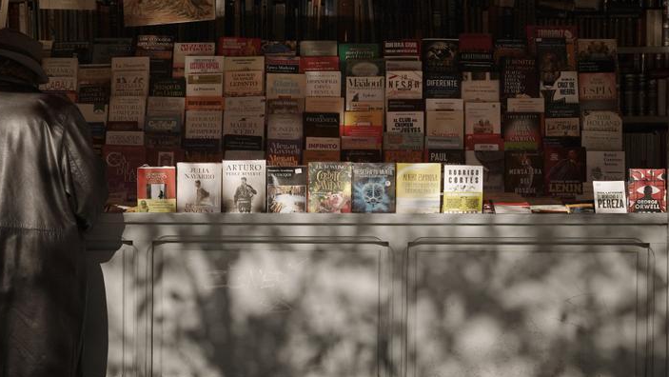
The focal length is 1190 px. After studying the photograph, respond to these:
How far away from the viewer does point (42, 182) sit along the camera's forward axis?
4.19m

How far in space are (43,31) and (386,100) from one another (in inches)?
97.5

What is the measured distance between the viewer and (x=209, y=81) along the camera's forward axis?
17.6ft

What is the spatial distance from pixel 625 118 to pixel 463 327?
109 inches

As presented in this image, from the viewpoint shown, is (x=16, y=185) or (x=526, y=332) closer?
(x=16, y=185)

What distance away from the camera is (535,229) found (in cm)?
490

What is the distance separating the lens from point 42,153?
4.20 m

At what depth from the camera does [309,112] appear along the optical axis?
17.5ft

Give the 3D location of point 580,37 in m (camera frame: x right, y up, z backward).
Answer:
(1.48, 0.91, -7.20)

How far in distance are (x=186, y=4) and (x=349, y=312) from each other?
155 centimetres

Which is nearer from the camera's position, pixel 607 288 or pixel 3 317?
pixel 3 317

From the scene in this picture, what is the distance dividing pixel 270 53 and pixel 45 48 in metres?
1.19

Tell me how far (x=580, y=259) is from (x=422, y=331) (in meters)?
0.71

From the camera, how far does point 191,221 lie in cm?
485

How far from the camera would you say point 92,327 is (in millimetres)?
4808

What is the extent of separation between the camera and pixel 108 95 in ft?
18.0

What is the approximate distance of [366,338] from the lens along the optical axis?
4880 millimetres

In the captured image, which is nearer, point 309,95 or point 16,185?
point 16,185

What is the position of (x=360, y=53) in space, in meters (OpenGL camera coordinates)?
(0.12, 0.63, -5.51)

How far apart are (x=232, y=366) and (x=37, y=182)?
120 centimetres

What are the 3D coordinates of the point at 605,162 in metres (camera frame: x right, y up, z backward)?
(1.22, 0.12, -5.40)
